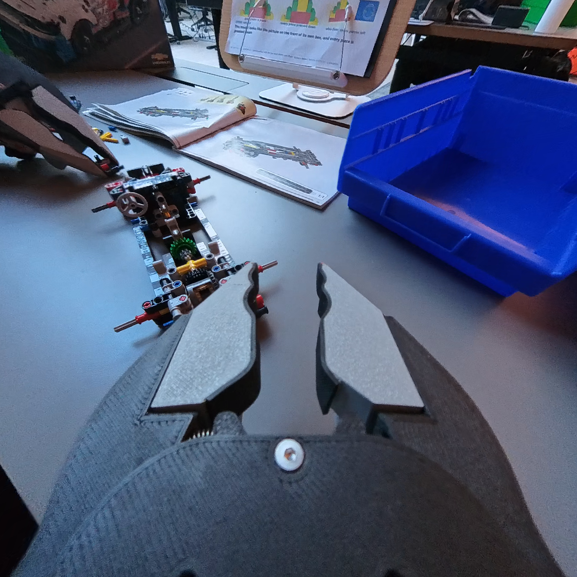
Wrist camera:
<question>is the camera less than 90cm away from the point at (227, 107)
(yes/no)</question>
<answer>yes</answer>
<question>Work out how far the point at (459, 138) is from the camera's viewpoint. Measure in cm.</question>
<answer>39.1cm</answer>
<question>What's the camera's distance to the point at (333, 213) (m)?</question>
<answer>0.292m</answer>
